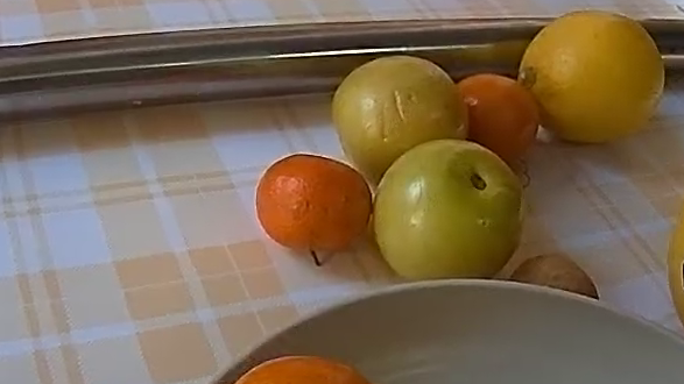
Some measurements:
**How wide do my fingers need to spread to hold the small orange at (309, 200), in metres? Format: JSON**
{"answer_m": 0.036}

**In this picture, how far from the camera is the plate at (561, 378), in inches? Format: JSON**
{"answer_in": 9.5}

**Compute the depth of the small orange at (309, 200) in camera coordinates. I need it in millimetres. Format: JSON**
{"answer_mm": 263}

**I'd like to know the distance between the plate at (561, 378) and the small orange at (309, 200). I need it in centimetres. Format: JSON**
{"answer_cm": 9.2}

